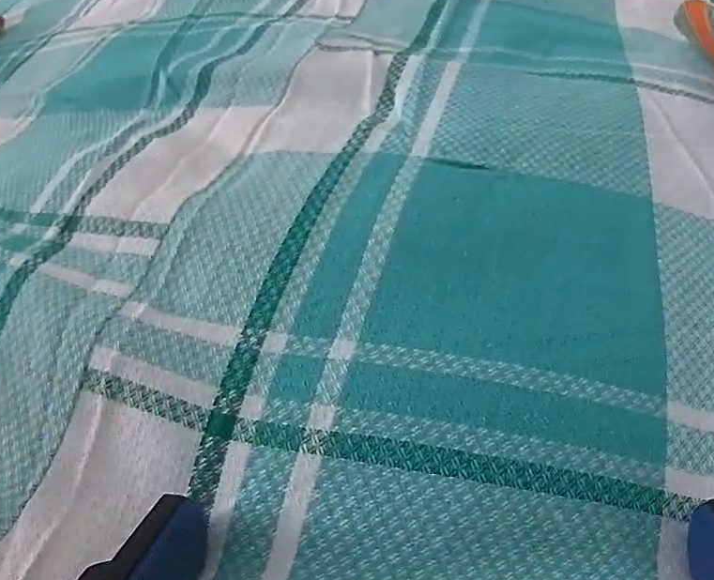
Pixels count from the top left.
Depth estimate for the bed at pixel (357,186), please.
16.1cm.
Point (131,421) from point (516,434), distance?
7.6cm.
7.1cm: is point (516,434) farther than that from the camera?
Yes.
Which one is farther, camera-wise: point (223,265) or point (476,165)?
Point (476,165).
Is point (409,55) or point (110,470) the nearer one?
Point (110,470).
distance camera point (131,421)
11.0cm.
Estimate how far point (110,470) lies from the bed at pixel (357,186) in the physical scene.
9.9cm.
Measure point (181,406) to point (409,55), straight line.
17.2cm.
